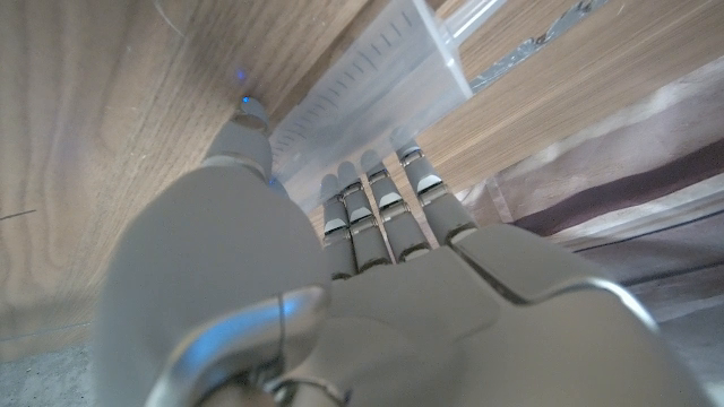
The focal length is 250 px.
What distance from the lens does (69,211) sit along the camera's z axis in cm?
16.1

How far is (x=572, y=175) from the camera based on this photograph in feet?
1.13

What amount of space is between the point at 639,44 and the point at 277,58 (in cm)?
28.3

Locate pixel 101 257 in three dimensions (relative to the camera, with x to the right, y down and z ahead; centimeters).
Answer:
(-22.9, 4.0, 22.7)

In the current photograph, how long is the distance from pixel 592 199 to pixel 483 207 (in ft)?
0.43

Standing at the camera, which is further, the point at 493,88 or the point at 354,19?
the point at 493,88

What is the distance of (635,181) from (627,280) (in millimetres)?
115

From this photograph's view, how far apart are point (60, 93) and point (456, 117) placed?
23.1cm

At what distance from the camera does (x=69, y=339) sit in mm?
477

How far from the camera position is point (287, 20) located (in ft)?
0.34

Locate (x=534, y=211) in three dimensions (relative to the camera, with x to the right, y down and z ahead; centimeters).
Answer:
(25.9, 0.4, 36.7)

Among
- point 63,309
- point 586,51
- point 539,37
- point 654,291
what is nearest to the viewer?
point 539,37

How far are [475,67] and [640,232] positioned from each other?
325 millimetres

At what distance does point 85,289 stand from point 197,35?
33.8 cm

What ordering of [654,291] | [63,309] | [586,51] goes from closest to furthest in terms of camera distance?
1. [586,51]
2. [654,291]
3. [63,309]

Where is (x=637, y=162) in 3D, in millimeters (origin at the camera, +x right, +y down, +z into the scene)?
(352, -54, 317)

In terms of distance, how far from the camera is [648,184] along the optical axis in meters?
0.31

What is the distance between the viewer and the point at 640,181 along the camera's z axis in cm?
31.4

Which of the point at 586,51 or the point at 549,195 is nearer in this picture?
the point at 586,51

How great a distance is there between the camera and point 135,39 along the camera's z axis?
0.298ft

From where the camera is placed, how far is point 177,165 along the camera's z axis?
15.5cm

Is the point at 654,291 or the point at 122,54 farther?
the point at 654,291

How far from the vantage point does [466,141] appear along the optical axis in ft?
0.86
